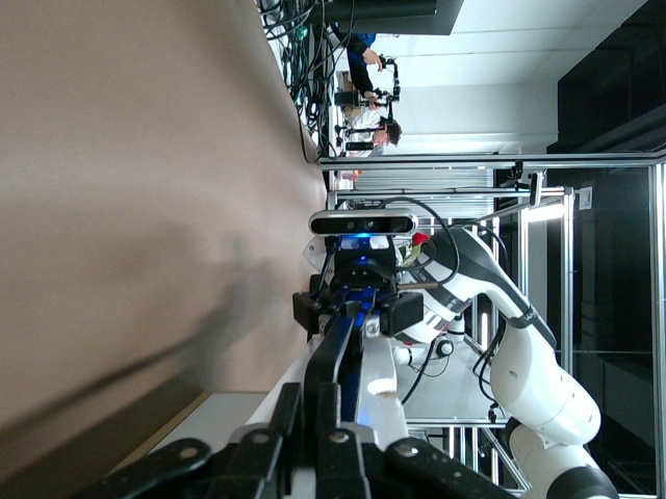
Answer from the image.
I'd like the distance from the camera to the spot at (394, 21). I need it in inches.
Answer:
Around 38.1in
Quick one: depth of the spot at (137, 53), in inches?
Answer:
Around 12.2in
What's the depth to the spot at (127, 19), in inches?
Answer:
Around 11.6in
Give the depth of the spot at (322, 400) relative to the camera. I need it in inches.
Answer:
Around 5.6in
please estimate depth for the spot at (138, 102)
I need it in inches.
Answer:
Around 12.4in
